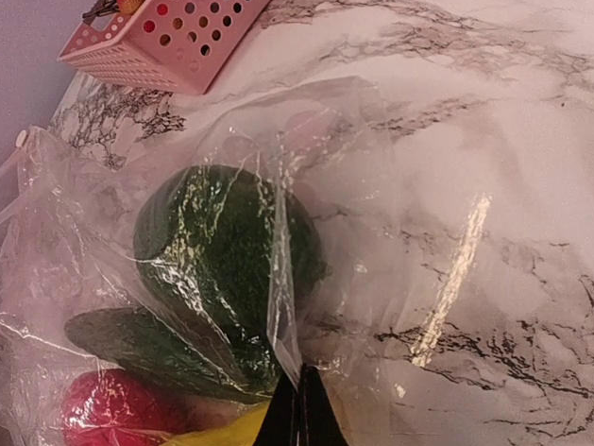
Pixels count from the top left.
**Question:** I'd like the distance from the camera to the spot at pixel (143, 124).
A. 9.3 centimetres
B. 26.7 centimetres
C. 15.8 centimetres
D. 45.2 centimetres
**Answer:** B

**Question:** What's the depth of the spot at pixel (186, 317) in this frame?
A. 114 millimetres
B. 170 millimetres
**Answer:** A

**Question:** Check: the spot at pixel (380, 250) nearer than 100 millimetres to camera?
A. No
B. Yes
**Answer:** A

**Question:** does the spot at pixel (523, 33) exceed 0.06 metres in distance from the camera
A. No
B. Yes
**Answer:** B

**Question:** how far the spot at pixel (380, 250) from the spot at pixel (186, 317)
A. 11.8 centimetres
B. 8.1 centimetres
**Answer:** B

